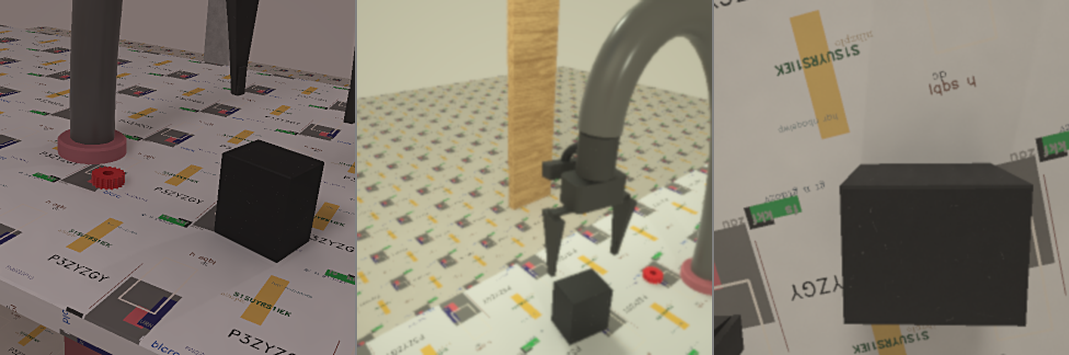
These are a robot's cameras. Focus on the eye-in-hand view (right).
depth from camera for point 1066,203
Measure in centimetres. about 25.2 centimetres
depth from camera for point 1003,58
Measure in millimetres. about 242 millimetres
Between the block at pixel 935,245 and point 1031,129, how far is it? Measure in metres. about 0.112 metres
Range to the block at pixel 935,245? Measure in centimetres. about 16.9 centimetres
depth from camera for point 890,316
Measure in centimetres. about 17.3 centimetres
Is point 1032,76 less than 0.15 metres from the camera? no
